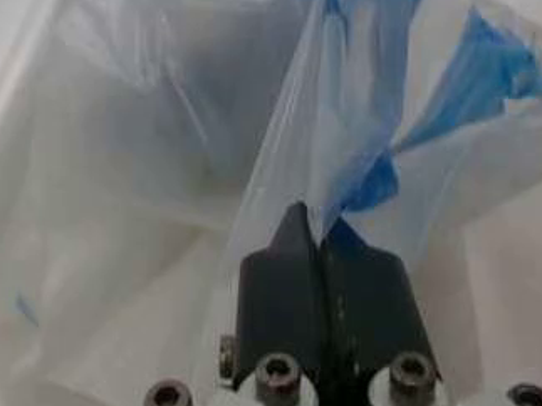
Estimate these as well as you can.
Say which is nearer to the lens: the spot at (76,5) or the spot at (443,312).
spot at (76,5)
